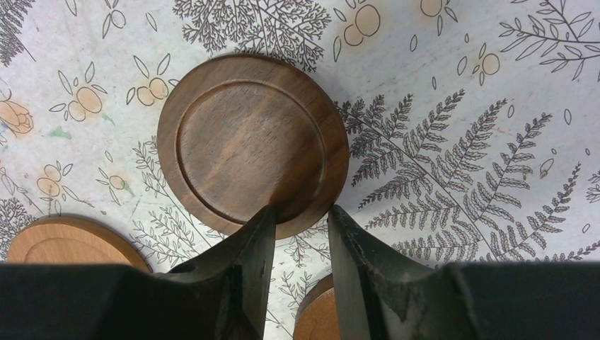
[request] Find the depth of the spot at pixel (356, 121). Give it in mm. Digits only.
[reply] 136
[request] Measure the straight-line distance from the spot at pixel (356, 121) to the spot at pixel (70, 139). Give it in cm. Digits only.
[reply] 14.4
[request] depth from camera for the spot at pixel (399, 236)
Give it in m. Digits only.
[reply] 0.156
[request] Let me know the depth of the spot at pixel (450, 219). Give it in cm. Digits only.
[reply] 15.0
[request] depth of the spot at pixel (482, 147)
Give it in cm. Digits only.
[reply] 13.5
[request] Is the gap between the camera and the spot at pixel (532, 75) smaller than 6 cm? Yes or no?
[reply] no
